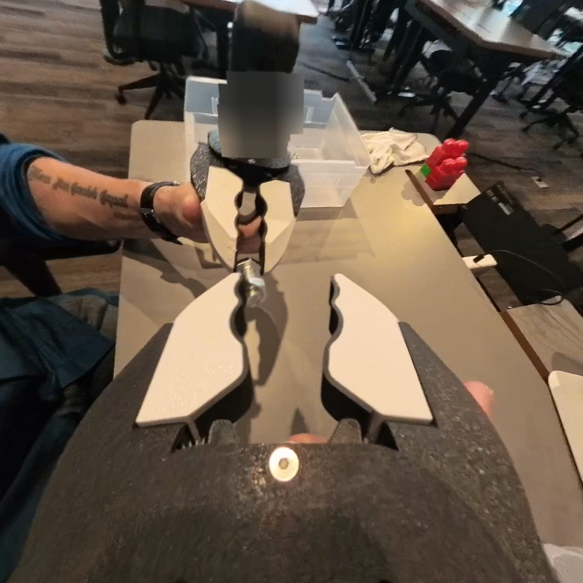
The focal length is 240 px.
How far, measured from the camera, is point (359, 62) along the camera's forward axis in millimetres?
2951

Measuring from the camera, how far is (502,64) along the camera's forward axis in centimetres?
167.3

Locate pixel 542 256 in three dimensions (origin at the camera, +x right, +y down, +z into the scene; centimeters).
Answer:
(45.9, -6.5, 44.7)

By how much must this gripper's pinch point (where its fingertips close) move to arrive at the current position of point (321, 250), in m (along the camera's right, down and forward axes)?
(0.054, -0.061, 0.276)

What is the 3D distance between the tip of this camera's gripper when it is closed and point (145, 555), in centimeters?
11.9

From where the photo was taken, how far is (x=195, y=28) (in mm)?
1584

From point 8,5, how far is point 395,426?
4272 mm

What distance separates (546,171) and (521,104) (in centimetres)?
159.7

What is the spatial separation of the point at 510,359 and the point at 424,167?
0.45 m

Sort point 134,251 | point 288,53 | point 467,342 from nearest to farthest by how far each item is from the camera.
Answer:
1. point 288,53
2. point 134,251
3. point 467,342

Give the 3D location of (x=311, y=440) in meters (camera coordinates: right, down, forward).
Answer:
(0.019, 0.139, 0.229)

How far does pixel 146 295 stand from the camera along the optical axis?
1.082ft

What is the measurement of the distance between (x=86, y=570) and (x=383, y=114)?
3161 mm

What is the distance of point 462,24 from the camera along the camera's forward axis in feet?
5.14

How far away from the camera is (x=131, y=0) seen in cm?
127.6

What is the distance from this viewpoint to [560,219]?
2103mm

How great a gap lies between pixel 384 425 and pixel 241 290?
76 mm

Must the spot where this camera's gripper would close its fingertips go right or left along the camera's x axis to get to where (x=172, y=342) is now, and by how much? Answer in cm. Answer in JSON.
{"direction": "left", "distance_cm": 3.8}

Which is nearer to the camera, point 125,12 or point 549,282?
point 549,282

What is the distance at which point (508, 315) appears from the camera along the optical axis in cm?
42.7

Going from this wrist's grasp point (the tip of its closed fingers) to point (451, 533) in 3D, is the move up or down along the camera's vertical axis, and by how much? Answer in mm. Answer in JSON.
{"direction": "down", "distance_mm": 49}

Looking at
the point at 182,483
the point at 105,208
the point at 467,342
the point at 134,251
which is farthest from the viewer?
the point at 467,342

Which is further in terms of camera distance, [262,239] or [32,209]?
[32,209]

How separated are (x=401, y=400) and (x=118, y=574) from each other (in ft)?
0.21

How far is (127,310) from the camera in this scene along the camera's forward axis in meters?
0.32

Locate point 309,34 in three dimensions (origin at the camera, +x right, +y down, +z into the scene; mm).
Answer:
(239, -3335, 3178)
